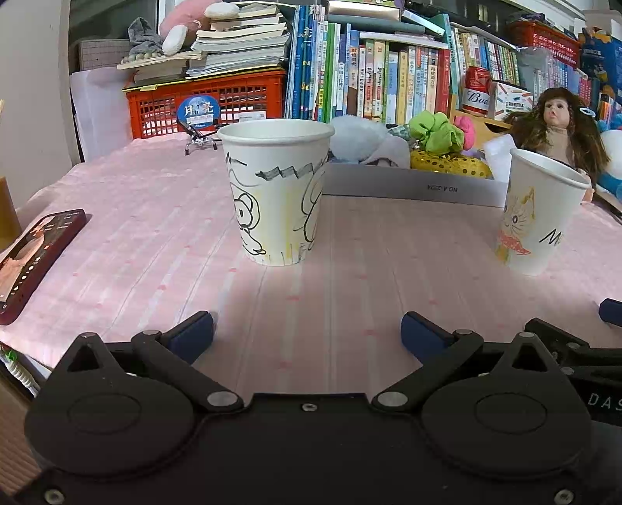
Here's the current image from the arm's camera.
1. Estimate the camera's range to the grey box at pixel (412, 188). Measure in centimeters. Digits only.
29.2
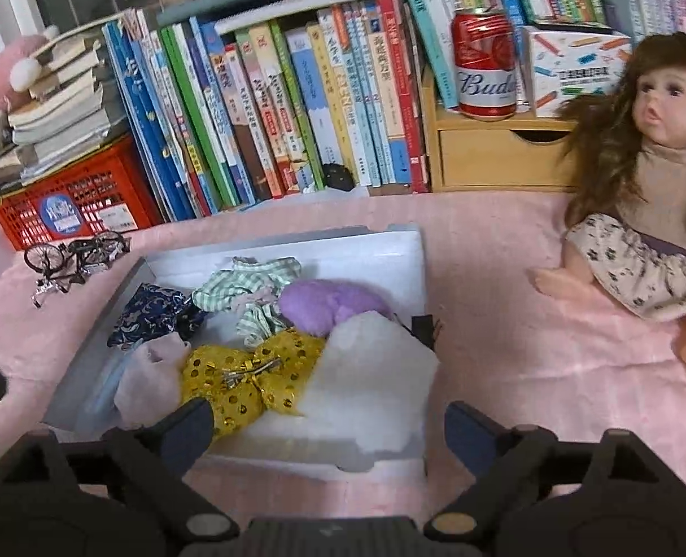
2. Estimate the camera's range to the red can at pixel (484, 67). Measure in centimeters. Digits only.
36.1
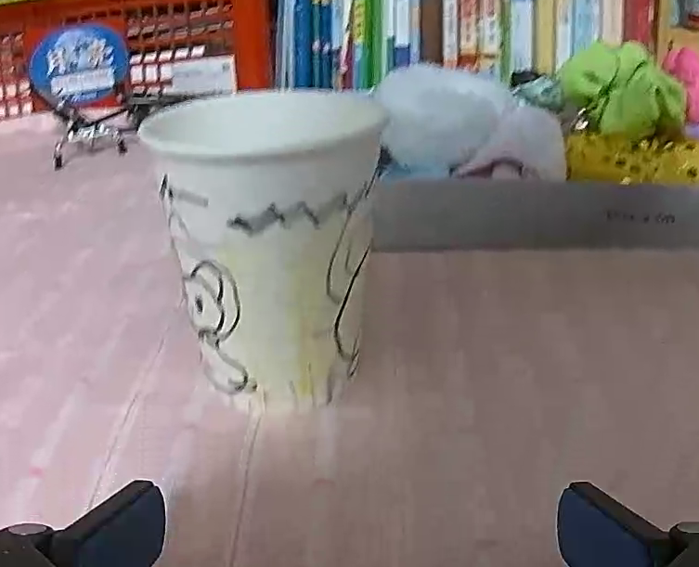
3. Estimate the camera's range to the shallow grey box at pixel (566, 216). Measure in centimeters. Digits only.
31.7
